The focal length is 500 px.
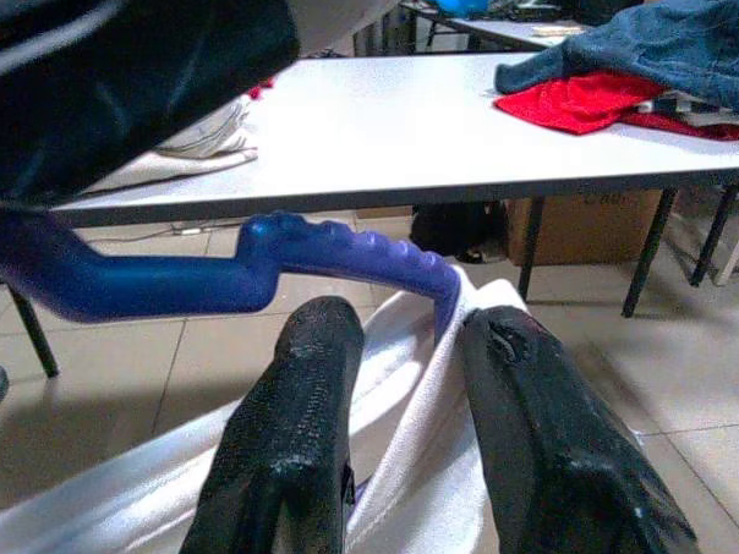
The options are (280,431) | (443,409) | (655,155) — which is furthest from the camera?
(655,155)

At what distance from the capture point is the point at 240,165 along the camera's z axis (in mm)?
464

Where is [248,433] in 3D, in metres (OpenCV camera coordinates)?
(-0.015, 0.019, 0.061)

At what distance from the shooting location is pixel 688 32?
0.58 metres

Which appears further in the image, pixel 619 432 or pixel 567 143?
pixel 567 143

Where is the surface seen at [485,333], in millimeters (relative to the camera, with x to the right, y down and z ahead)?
(19, 9, 81)

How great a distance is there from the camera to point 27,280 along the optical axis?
6.4cm

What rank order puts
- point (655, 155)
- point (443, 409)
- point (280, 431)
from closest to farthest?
point (280, 431)
point (443, 409)
point (655, 155)

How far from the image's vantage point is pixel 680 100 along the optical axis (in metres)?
0.57

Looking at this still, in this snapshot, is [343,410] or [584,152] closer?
[343,410]

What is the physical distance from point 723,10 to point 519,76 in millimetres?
237

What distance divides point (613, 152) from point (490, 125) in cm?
14.3

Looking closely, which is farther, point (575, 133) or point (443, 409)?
point (575, 133)

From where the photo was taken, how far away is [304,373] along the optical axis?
68 millimetres

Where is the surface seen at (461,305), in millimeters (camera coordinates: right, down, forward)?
(18, 6, 98)

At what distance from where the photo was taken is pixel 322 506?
0.189ft

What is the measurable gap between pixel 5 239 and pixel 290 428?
0.139ft

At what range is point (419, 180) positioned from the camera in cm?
45.5

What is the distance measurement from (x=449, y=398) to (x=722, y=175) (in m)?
0.55

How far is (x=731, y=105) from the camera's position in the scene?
1.723ft

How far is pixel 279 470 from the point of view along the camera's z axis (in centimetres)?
5.6

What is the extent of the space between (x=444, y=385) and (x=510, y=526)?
31 mm

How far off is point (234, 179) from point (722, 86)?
52.1 cm
